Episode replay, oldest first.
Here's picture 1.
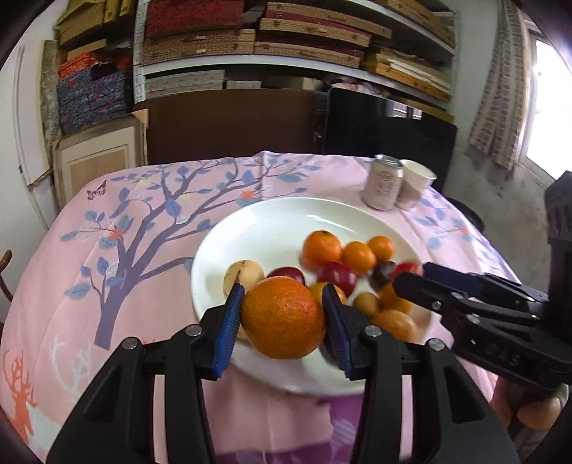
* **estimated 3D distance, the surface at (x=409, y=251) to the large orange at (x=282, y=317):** 221mm.
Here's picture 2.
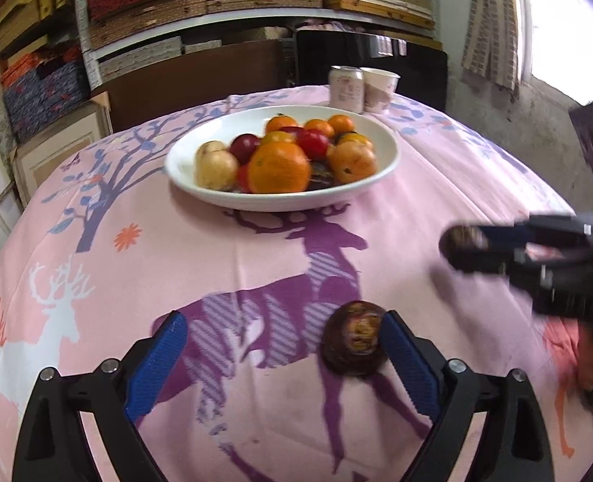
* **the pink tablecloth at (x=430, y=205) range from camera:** 226mm.
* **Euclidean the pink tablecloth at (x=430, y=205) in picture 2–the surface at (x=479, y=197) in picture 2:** 82mm.
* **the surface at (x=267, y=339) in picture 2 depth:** 139mm.
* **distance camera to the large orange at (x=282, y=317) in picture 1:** 98mm.
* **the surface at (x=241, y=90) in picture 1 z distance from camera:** 846mm.
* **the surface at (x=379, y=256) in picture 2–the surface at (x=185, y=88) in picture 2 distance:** 1117mm.
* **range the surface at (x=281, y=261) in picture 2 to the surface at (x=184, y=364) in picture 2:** 97mm.
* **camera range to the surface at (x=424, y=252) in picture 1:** 293mm.
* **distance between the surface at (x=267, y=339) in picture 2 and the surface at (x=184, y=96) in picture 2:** 1132mm.
